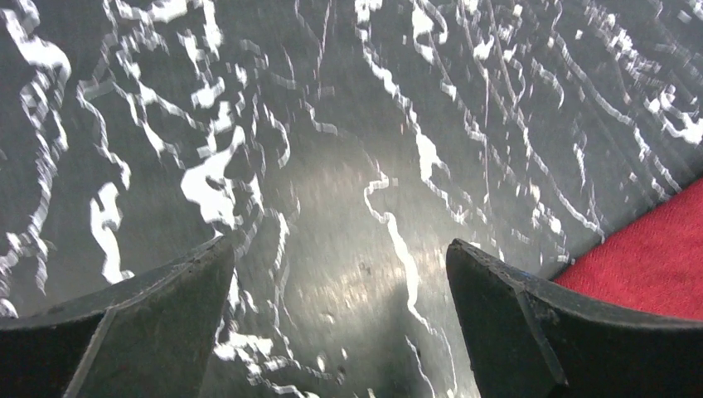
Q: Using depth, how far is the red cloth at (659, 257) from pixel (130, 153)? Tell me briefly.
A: About 28.3 centimeters apart.
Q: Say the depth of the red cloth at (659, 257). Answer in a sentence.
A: It's about 17.9 centimeters away.
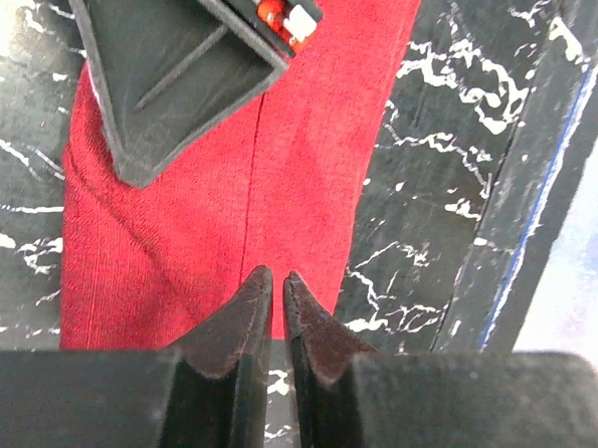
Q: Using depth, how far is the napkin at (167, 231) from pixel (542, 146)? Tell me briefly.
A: About 31.6 centimeters apart.
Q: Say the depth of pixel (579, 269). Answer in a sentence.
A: It's about 46.8 centimeters away.
